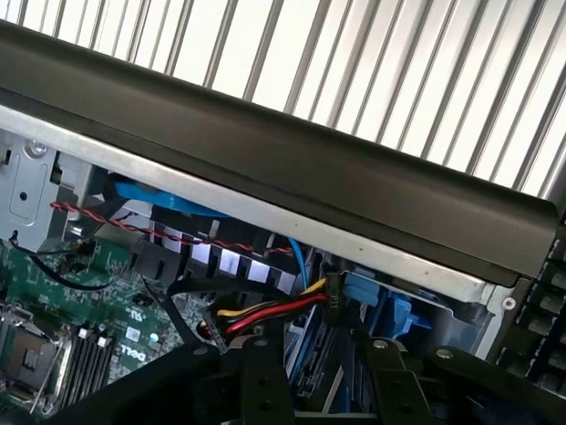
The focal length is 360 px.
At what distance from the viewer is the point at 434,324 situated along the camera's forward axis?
194 mm

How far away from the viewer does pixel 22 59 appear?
0.167 meters

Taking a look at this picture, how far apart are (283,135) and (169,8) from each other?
264 mm

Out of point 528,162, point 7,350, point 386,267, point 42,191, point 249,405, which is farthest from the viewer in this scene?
point 7,350

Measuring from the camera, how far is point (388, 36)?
30.9cm

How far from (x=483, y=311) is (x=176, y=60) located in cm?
32.0

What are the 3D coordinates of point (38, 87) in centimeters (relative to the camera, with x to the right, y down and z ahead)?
(-11.3, -5.8, 16.6)

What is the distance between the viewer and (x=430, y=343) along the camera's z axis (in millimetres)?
200

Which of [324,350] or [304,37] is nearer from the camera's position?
[324,350]

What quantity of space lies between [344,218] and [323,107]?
0.198m

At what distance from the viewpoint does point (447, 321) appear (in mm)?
185

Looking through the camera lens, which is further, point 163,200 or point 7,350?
point 7,350

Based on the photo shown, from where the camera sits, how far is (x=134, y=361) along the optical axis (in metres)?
0.345

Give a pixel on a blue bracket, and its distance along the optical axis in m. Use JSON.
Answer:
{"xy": [363, 289], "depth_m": 0.160}

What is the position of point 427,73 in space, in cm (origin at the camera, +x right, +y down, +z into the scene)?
(12.3, -11.9, 30.6)

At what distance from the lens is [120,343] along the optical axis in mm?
345

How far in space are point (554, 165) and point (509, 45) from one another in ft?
0.348

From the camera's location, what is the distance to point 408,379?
0.277ft

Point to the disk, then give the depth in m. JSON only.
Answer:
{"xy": [303, 373], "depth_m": 0.176}
